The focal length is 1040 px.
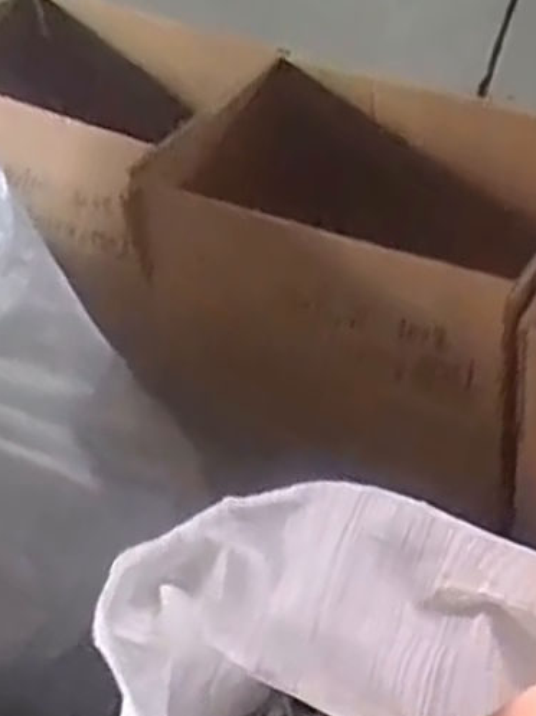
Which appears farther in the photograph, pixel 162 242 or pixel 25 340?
pixel 162 242

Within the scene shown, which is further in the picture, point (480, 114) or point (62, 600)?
point (480, 114)

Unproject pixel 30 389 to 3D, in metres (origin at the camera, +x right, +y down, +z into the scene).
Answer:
(-0.162, 0.023, 0.738)

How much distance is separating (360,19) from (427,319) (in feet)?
3.12

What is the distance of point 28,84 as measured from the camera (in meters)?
1.24

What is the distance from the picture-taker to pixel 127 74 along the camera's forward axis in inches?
47.48

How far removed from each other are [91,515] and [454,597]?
0.32 meters

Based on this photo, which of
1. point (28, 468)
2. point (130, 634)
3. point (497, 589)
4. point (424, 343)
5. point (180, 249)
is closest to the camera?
point (130, 634)

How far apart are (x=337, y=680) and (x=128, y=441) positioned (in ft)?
1.13

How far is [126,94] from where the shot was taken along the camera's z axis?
1.21 metres

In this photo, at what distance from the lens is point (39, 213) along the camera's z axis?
3.490 feet

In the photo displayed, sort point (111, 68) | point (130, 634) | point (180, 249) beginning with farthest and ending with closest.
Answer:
point (111, 68) → point (180, 249) → point (130, 634)

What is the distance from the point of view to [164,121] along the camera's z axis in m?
1.21

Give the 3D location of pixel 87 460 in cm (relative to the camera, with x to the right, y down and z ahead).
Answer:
(-12.9, 7.4, 76.2)

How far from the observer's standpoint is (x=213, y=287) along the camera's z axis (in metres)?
0.90

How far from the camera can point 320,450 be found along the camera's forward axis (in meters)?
0.99

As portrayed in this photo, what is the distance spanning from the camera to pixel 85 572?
2.324 ft

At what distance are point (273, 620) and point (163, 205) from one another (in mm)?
462

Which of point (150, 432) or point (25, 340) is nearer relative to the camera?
point (25, 340)

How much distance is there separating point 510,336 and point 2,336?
0.34 metres

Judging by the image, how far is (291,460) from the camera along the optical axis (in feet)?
3.33

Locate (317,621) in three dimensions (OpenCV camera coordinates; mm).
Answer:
(24, 127, 495)

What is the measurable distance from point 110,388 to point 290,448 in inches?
10.00
